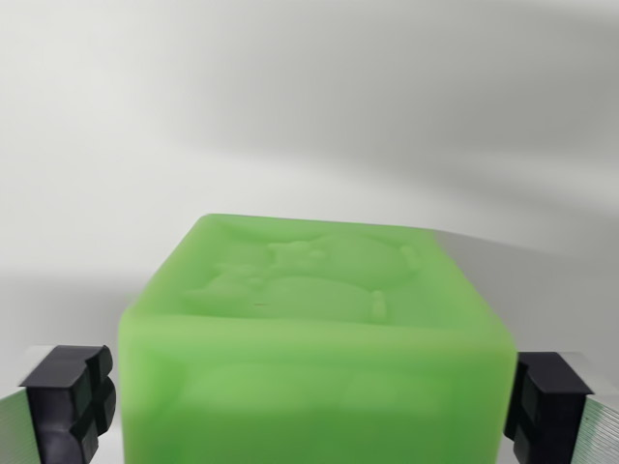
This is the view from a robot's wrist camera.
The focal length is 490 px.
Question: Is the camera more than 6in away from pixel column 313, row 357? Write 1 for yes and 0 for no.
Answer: 0

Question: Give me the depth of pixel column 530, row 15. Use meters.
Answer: 0.096m

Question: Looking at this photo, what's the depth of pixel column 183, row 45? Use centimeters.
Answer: 9.8cm

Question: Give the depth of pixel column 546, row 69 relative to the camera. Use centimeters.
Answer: 9.8cm

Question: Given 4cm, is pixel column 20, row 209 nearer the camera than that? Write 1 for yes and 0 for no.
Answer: 0

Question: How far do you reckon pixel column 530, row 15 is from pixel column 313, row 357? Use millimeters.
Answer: 78mm

